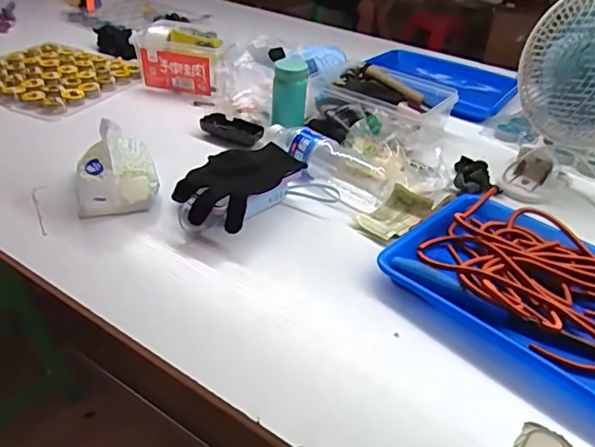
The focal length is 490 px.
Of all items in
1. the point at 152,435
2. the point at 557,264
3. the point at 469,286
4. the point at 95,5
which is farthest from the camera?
the point at 95,5

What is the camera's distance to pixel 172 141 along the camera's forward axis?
0.843 meters

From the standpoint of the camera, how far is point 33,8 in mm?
1358

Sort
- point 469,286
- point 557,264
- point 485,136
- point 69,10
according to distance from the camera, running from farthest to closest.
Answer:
point 69,10
point 485,136
point 557,264
point 469,286

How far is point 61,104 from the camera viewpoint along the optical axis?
2.885 ft

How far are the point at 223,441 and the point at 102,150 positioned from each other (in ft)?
2.340

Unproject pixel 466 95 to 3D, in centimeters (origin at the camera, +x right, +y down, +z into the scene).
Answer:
(42.0, -31.7, 121.0)

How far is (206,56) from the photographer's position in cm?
97.2

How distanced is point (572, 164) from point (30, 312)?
1100 millimetres

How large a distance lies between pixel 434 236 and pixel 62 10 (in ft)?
4.124

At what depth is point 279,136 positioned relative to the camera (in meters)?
0.793

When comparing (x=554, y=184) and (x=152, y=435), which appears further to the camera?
(x=152, y=435)

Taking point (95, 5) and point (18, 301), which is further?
point (95, 5)

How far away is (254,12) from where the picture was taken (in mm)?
1734

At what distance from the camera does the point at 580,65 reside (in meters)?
0.628

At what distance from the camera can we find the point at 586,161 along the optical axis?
0.875 meters

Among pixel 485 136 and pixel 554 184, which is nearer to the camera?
pixel 554 184

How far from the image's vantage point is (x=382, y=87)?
3.113ft

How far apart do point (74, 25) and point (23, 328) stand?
32.55 inches

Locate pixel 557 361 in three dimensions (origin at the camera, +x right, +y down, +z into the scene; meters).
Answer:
(0.266, 0.141, 0.499)

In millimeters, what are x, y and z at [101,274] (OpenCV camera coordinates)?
(-242, 63, 603)

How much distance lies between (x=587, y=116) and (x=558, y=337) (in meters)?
0.315

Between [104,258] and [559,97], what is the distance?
62.1 centimetres
